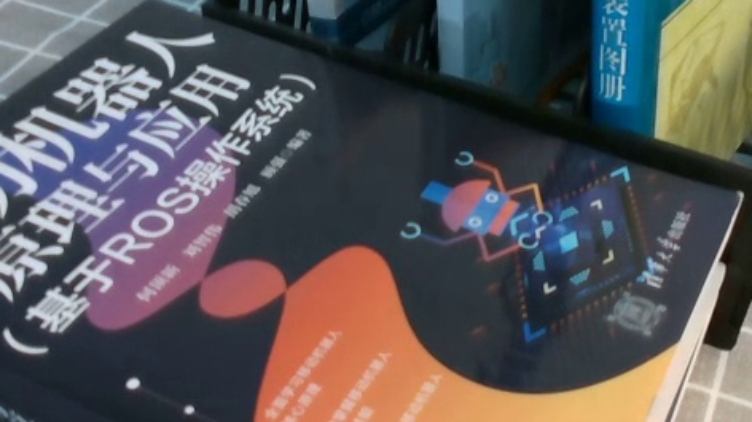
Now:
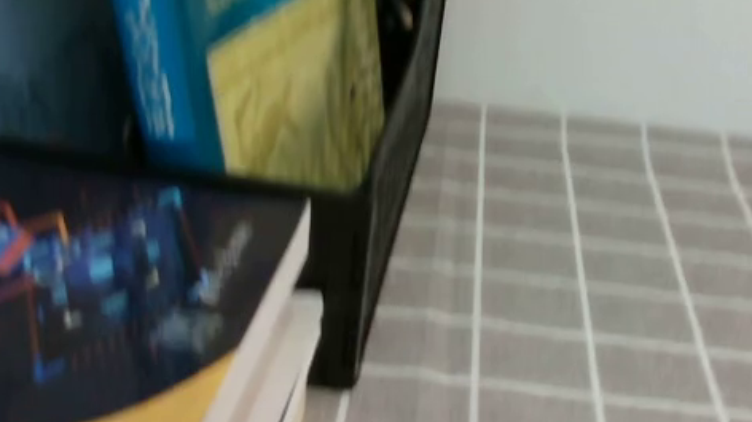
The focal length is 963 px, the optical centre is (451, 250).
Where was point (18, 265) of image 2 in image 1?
[506, 229]
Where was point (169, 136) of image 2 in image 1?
[616, 99]
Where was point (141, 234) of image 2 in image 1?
[598, 210]
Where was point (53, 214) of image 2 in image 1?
[530, 181]
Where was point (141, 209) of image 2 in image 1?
[597, 183]
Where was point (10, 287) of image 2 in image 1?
[502, 250]
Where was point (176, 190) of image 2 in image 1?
[625, 166]
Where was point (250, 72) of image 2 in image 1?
[692, 36]
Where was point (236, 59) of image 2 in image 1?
[683, 25]
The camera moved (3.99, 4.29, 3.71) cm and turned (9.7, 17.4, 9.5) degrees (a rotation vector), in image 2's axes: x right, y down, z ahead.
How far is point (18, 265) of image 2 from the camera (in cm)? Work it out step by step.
In image 1: (506, 229)
Lens distortion: small
With the camera's turn undone = (506, 229) rotated by (-9.7, -17.4, -9.5) degrees = (218, 411)
Shift in x = 218 - 18 = 200 px
Pixels from centre = 218 - 451 = -233 px
Depth = (focal length × move right - pixels from centre × move ahead) / shift = (963 × 3.99 - (-233) × 3.71) / 200 = (3842.37 - (-864.43)) / 200 = 4706.8 / 200 = 23.5 cm
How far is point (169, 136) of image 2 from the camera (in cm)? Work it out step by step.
In image 1: (616, 99)
Lens distortion: small
With the camera's turn undone = (616, 99) rotated by (-9.7, -17.4, -9.5) degrees = (308, 263)
Shift in x = 308 - 169 = 139 px
Pixels from centre = 308 - 451 = -143 px
Depth = (focal length × move right - pixels from centre × move ahead) / shift = (963 × 3.99 - (-143) × 3.71) / 139 = (3842.37 - (-530.53)) / 139 = 4372.9 / 139 = 31.5 cm
